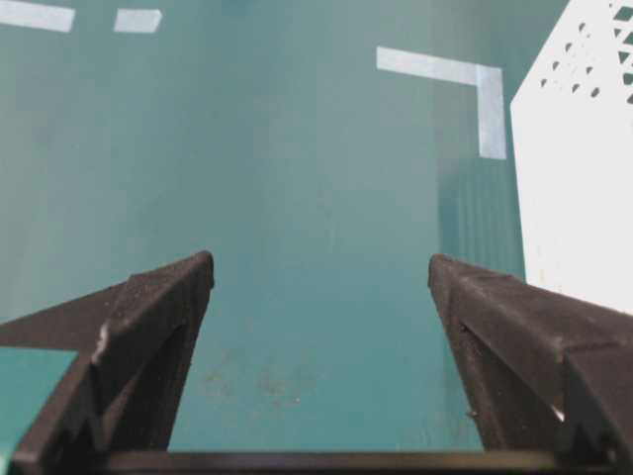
how far away is the white basket at pixel (580, 167) from the camera in this shot
Give it in cm.
=> 33.6
how far away is the spot at (524, 202) from the camera in this shot
Give it in cm.
=> 38.8
how far away is the spot at (68, 77) from the camera in this shot
Give it in cm.
=> 37.9
how far away is the spot at (380, 126) from the camera in this shot
Give it in cm.
=> 40.1
how far away is the spot at (66, 329) from the camera in this shot
Give it in cm.
=> 9.7
how far away is the spot at (497, 91) from the camera in this shot
Give it in cm.
=> 42.8
From the spot at (257, 393), how far is the spot at (68, 77) in cm?
=> 21.6
